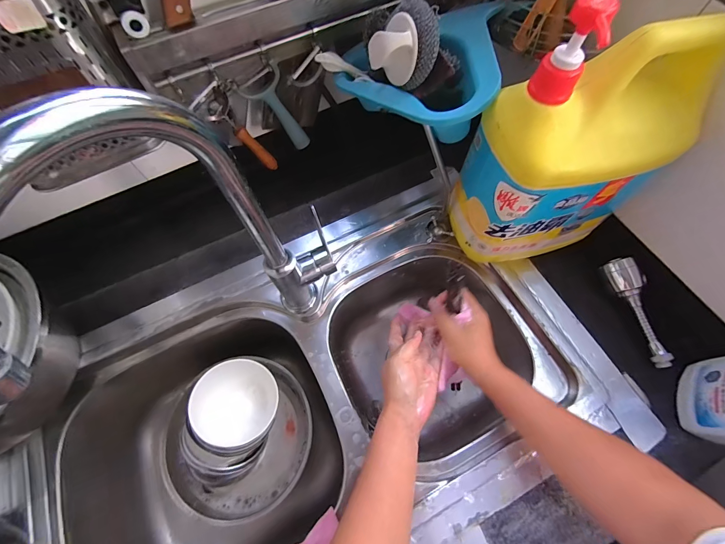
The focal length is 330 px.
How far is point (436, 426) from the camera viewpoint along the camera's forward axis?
0.572m

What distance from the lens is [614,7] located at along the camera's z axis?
23.3 cm

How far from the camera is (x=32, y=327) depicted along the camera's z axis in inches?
14.64

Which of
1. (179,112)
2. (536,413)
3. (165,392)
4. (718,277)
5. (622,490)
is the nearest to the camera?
(179,112)

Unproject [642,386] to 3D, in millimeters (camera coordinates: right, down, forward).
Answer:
(377, 154, 440)

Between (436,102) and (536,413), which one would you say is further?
(436,102)

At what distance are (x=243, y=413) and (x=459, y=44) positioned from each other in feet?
1.940

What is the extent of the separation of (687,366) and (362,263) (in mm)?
482

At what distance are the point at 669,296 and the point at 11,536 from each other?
0.851m

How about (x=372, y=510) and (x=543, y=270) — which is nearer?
(x=372, y=510)

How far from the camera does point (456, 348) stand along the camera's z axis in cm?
42.3

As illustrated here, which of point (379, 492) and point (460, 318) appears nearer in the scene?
point (379, 492)

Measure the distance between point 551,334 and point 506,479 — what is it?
20.6 centimetres

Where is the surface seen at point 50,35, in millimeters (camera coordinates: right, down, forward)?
(-270, -204, 283)

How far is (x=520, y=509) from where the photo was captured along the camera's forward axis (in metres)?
0.387

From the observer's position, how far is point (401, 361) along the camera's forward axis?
0.404 m

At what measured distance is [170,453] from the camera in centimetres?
51.2

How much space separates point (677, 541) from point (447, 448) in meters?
0.312

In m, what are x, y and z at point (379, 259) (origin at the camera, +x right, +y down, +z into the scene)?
(0.028, -0.021, 0.537)

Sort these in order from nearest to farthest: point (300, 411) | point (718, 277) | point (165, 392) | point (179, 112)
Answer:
point (179, 112)
point (718, 277)
point (300, 411)
point (165, 392)

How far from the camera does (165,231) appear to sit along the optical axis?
622mm

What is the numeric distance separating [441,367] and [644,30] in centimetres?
39.1

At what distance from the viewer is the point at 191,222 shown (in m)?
0.657
